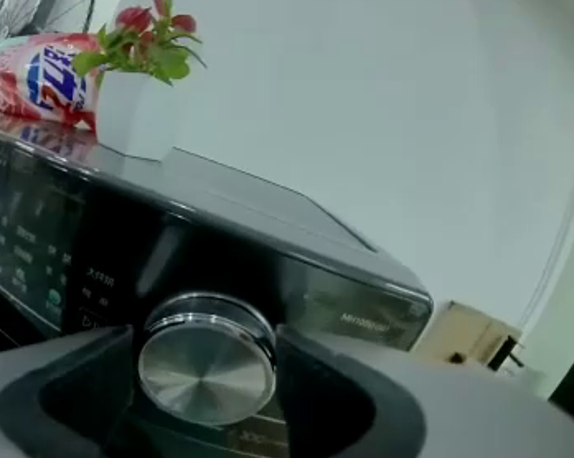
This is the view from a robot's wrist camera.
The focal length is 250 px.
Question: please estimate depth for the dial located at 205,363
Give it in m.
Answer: 0.092 m

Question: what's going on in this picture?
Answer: a gripper is right up at the round silver knob on a dark appliance panel, with a flowering plant and a colorful bag on top and a pale wall behind.

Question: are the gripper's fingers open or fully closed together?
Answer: they're open, with a gap between them.

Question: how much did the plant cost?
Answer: can't tell the plant's price from a photo.

